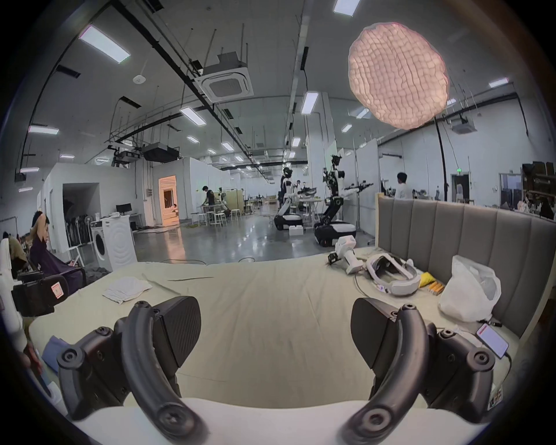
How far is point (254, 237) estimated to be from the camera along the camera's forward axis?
12.053 feet

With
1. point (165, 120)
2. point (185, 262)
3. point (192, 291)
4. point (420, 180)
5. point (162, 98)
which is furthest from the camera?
point (420, 180)

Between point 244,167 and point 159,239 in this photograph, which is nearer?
point 159,239

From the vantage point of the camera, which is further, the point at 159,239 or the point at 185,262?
the point at 159,239

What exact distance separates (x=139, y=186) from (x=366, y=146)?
8.21m

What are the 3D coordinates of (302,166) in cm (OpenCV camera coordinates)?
(108.5, -253.7, 704.4)

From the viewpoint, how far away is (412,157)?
5.34 meters

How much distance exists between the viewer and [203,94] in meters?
3.09

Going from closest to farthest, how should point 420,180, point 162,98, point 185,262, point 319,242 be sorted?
1. point 185,262
2. point 319,242
3. point 162,98
4. point 420,180

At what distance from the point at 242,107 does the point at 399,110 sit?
655.0 cm

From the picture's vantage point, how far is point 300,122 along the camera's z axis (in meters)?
6.08

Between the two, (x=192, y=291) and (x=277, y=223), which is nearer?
(x=192, y=291)

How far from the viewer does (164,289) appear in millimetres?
651

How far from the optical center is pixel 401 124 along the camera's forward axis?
84.5cm

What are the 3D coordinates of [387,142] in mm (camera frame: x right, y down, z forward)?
(5643, -4135, 6584)

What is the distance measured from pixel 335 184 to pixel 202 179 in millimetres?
6384

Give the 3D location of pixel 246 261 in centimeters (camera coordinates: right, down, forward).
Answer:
(-46.5, 56.3, 232.4)

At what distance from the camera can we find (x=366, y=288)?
592mm

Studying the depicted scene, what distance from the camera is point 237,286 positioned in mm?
716

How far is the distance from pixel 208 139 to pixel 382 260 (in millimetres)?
8033

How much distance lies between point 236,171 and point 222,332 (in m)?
7.28

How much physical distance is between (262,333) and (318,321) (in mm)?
182

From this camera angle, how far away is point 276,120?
641.5 cm
